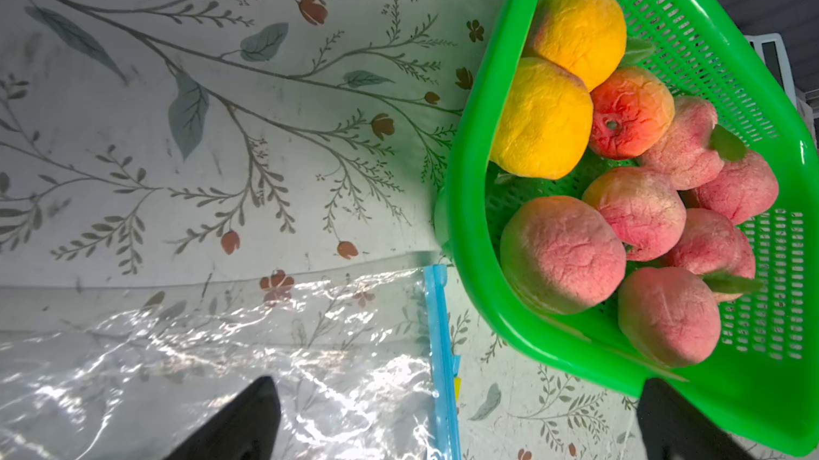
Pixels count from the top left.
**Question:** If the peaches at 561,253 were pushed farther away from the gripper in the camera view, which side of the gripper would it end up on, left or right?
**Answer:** right

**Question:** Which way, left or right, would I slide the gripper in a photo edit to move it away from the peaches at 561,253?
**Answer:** left

